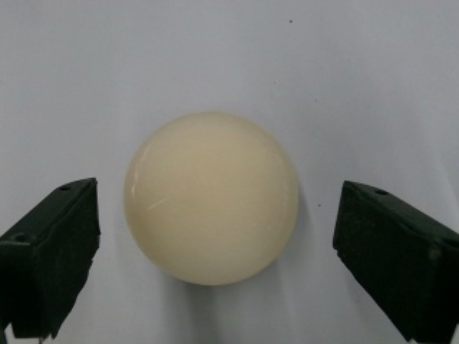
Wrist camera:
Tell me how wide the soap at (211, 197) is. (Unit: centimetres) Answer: Maybe 6.3 cm.
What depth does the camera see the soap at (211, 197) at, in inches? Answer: I'd say 4.2 in.
